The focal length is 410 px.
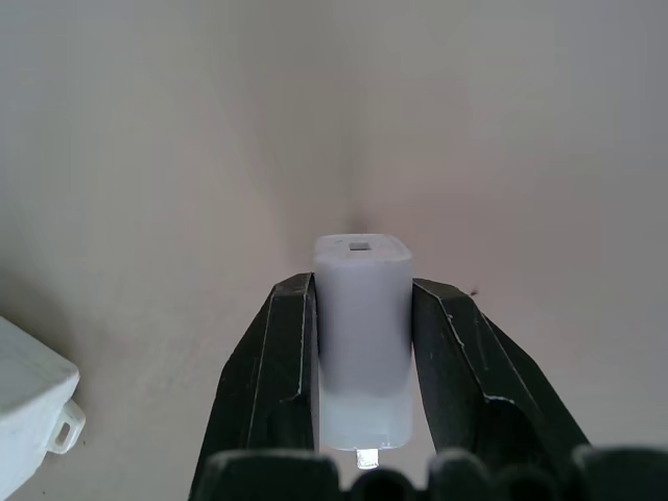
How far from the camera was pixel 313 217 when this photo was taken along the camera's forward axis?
5.71 inches

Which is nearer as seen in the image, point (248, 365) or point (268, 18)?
point (248, 365)

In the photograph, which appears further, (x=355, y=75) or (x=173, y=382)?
(x=173, y=382)

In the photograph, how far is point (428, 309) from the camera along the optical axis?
0.274 feet

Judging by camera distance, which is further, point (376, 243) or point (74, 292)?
point (74, 292)

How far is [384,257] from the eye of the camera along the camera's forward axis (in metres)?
0.09

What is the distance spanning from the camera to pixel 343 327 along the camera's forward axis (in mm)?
90

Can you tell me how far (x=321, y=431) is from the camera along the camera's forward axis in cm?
9.7

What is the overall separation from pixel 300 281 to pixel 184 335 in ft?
0.30

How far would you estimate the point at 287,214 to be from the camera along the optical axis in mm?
146

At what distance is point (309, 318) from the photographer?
0.249 ft

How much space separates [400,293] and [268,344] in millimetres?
34

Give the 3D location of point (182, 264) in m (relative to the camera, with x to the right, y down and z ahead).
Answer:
(-0.055, 0.006, 0.156)

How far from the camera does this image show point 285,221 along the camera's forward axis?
0.481ft

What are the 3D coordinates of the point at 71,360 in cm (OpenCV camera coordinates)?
(-10.6, 4.6, 17.0)

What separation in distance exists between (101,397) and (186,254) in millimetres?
75

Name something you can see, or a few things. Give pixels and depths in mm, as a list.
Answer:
- white charger (362, 334): 90 mm
